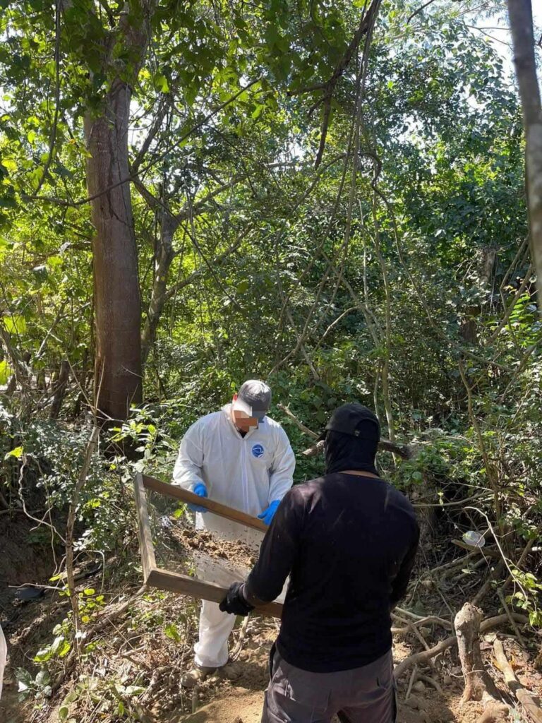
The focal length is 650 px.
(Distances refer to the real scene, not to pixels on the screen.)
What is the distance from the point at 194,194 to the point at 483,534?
517 centimetres

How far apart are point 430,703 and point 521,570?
134cm

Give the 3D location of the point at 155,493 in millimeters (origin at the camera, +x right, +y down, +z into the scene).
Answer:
(-656, 748, 3680)

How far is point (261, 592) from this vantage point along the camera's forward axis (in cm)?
241

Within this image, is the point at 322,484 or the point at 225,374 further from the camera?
the point at 225,374

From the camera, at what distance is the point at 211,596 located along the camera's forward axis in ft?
9.05

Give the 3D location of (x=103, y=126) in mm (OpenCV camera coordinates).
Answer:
(-1875, -2625, 7242)

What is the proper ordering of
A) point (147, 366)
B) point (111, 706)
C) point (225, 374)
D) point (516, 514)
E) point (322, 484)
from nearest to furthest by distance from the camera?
point (322, 484), point (111, 706), point (516, 514), point (225, 374), point (147, 366)

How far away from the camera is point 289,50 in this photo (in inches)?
154

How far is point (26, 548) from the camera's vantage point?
6.95 metres

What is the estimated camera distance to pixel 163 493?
3.62 metres

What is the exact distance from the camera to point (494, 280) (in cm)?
843

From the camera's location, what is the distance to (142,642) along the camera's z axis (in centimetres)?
447

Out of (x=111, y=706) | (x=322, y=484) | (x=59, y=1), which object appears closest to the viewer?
(x=322, y=484)

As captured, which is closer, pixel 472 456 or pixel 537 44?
pixel 537 44

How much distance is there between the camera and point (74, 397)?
821 centimetres

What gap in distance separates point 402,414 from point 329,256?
3.12m

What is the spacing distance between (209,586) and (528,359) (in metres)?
3.38

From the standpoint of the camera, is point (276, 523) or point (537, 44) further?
point (537, 44)

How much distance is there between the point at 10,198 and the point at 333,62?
218cm

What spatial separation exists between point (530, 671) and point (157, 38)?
5.05 meters

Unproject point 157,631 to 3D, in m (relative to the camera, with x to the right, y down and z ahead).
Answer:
(-0.80, 1.89, 4.52)

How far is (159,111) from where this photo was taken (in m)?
7.06
